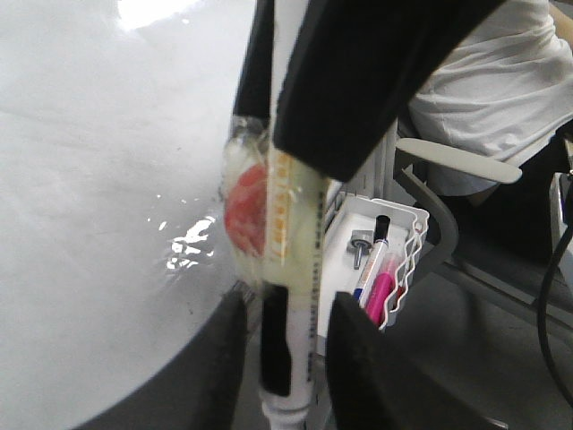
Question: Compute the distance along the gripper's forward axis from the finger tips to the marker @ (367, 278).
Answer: approx. 11.6 in

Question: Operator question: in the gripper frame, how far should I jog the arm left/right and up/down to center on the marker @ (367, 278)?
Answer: 3.4 in right; 6.4 in down

